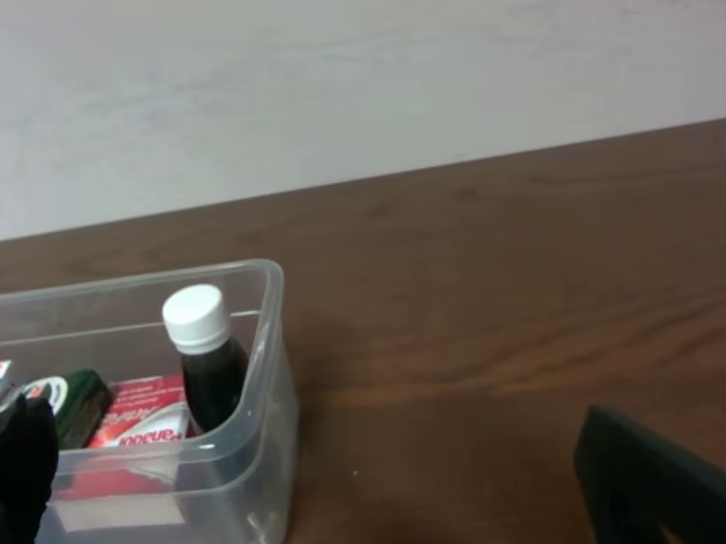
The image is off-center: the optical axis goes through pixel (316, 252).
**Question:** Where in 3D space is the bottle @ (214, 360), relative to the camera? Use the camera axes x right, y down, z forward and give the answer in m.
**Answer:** [-0.047, 0.050, 0.244]

